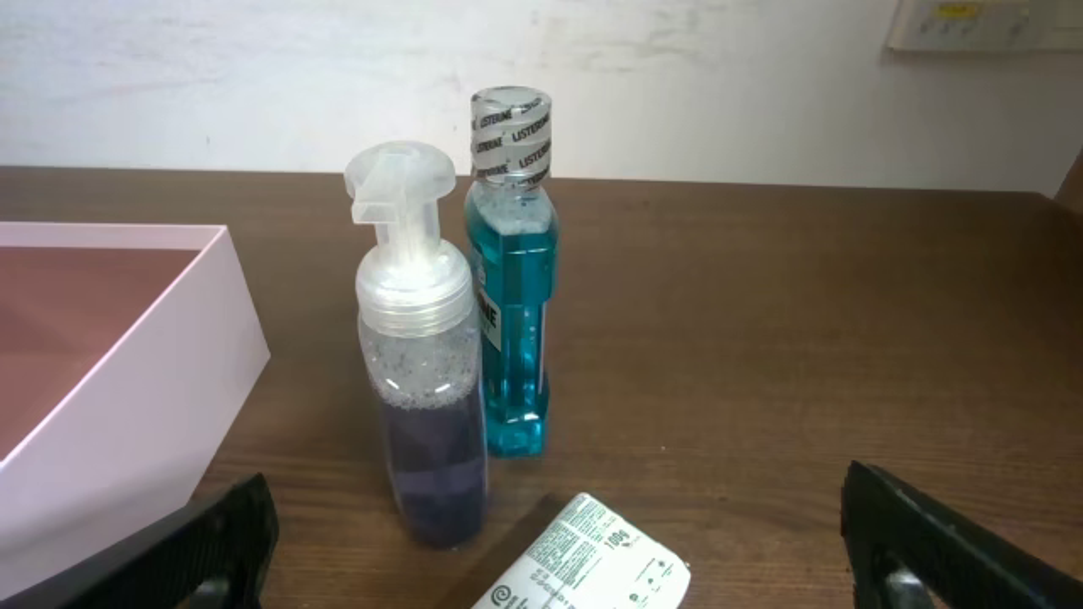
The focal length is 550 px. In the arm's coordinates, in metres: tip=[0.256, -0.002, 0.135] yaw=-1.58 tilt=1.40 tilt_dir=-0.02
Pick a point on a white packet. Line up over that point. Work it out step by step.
White packet: at (593, 565)
Going straight down, the gripper lands: below the picture
Error right in the picture ≈ 0.024 m
Error up in the picture ≈ 0.055 m
Picture right, in the arm's axes = (cos(yaw), sin(yaw)) = (cos(-1.58), sin(-1.58)) = (-0.009, -1.000)
Picture up, in the arm's axes = (-sin(yaw), cos(yaw)) = (1.000, -0.009)
Move = error right · picture right + error up · picture up = 0.024 · (-0.009, -1.000) + 0.055 · (1.000, -0.009) = (0.055, -0.024) m
New position = tip + move = (0.256, -0.002) + (0.055, -0.024) = (0.311, -0.026) m
Length of the move = √(0.055² + (-0.024)²) = 0.060 m
Lined up to begin with (within 0.02 m)? 0.060 ≥ 0.02, so no
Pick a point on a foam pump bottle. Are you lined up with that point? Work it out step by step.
Foam pump bottle: at (415, 295)
Going straight down, the gripper lands: below the picture
Error right in the picture ≈ -0.040 m
Error up in the picture ≈ 0.093 m
Picture right, in the arm's axes = (cos(yaw), sin(yaw)) = (cos(-1.58), sin(-1.58)) = (-0.009, -1.000)
Picture up, in the arm's axes = (-sin(yaw), cos(yaw)) = (1.000, -0.009)
Move = error right · picture right + error up · picture up = -0.040 · (-0.009, -1.000) + 0.093 · (1.000, -0.009) = (0.093, 0.039) m
New position = tip + move = (0.256, -0.002) + (0.093, 0.039) = (0.349, 0.037) m
Length of the move = √(0.093² + 0.039²) = 0.101 m
Lined up (within 0.02 m)? 0.101 ≥ 0.02, so no
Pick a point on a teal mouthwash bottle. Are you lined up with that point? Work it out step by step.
Teal mouthwash bottle: at (510, 205)
Going straight down, the gripper lands: below the picture
Error right in the picture ≈ -0.010 m
Error up in the picture ≈ 0.140 m
Picture right, in the arm's axes = (cos(yaw), sin(yaw)) = (cos(-1.58), sin(-1.58)) = (-0.009, -1.000)
Picture up, in the arm's axes = (-sin(yaw), cos(yaw)) = (1.000, -0.009)
Move = error right · picture right + error up · picture up = -0.010 · (-0.009, -1.000) + 0.140 · (1.000, -0.009) = (0.140, 0.009) m
New position = tip + move = (0.256, -0.002) + (0.140, 0.009) = (0.396, 0.007) m
Length of the move = √(0.140² + 0.009²) = 0.140 m
Lined up (within 0.02 m)? 0.140 ≥ 0.02, so no
